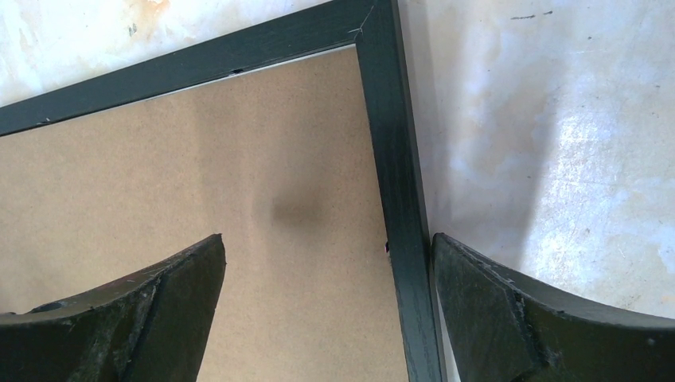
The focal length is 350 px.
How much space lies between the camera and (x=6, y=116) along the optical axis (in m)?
0.23

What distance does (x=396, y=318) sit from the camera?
15.9 centimetres

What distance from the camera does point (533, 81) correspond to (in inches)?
4.82

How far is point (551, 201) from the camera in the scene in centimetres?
13.1

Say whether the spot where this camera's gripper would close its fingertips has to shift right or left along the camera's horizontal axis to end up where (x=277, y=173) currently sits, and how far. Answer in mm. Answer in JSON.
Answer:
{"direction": "left", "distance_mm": 25}

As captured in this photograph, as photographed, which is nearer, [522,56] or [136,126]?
[522,56]

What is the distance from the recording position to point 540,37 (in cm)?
11.8

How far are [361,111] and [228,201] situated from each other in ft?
0.28

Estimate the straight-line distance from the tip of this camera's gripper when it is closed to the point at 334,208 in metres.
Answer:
0.02

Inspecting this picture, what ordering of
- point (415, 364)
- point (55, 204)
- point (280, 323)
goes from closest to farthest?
1. point (415, 364)
2. point (280, 323)
3. point (55, 204)

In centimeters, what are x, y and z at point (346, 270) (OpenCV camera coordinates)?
(0.4, 3.6, 16.3)

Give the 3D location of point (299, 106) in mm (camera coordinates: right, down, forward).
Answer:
(-17, -38, 150)

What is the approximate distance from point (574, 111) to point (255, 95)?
0.13m

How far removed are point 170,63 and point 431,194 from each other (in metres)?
0.14

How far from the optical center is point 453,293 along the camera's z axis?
0.403 feet

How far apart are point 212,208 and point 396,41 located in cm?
12.2

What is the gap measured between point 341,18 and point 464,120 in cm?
6.3

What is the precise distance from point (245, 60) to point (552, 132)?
128 mm

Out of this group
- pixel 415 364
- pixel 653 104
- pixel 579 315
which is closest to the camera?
pixel 579 315

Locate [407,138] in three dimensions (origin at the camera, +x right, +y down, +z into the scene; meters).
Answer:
(0.028, -0.022, 0.136)

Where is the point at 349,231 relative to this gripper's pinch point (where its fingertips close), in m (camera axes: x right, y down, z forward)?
(0.009, -0.003, 0.008)

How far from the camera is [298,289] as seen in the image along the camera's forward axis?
0.18 m

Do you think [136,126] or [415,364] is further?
[136,126]

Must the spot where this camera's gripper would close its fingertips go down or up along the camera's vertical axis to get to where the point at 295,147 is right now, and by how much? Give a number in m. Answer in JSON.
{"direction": "up", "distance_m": 0.041}

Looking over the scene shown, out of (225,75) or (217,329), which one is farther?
(217,329)

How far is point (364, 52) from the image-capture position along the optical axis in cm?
13.4

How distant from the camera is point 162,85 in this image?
0.17 meters
